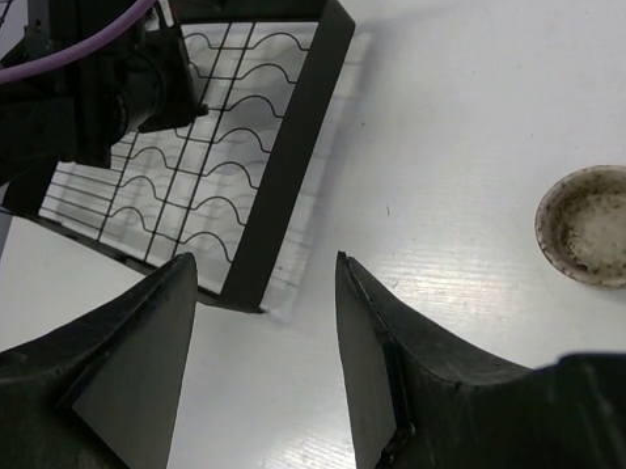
Of pixel (326, 59) and pixel (562, 223), which lies nearer to the camera? Answer in a sentence. In the comparison between pixel (326, 59) and pixel (562, 223), the closer to the camera is pixel (562, 223).
Give me the depth of pixel (363, 240). No need to be exact. Answer in a sentence. The depth of pixel (363, 240) is 0.43 m.
If I drew a straight line from pixel (363, 240) to pixel (371, 220), how long would it be? No need to be exact. Answer in a sentence. A straight line from pixel (363, 240) to pixel (371, 220) would be 0.02 m long.
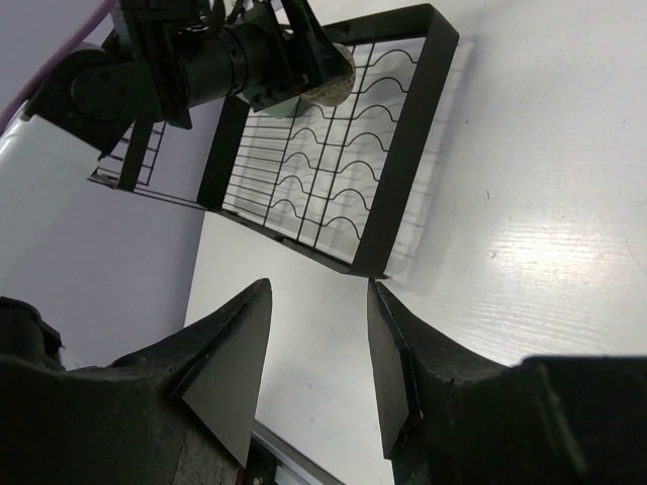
Of pixel (43, 209) and pixel (530, 70), which lies nearer to the camera? Answer in a sentence. In the comparison between pixel (43, 209) and pixel (530, 70), the closer to the camera is pixel (43, 209).
Give me the depth of pixel (336, 84). No need to be exact. Answer in a sentence. The depth of pixel (336, 84) is 0.45 m.
If I drew a straight line from pixel (336, 84) to pixel (462, 144), how long would it be? No need to be exact. Answer in a sentence. A straight line from pixel (336, 84) to pixel (462, 144) would be 0.16 m long.
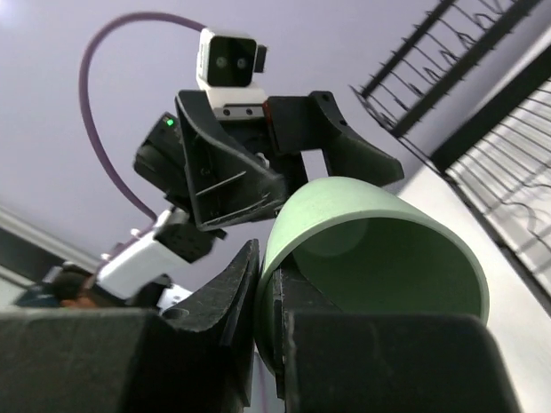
Of pixel (323, 262) and pixel (210, 97), which lies nearer to the camera? Answer in a sentence. In the comparison between pixel (323, 262) and pixel (210, 97), the closer to the camera is pixel (323, 262).
Give me the depth of pixel (250, 267). No need to be exact. Answer in a sentence. The depth of pixel (250, 267) is 0.11 m.
If I drew a straight line from pixel (437, 267) to pixel (414, 45), how long would it be? No need to be exact. Answer in a sentence. A straight line from pixel (437, 267) to pixel (414, 45) would be 0.50 m long.
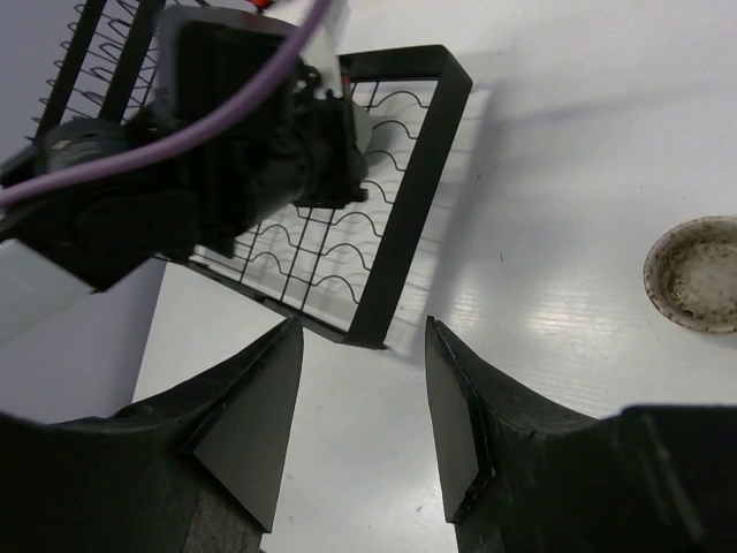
Of pixel (264, 237) and pixel (80, 461), which lies nearer to the camera? Answer in a sentence. In the comparison between pixel (264, 237) and pixel (80, 461), the closer to the camera is pixel (80, 461).
Give me the depth of pixel (260, 119). No need to be exact. Answer in a sentence. The depth of pixel (260, 119) is 0.24 m.
If I drew a straight line from pixel (60, 478) to pixel (264, 237), how long would it be? No need to be exact. Answer in a sentence. A straight line from pixel (60, 478) to pixel (264, 237) would be 0.56 m long.
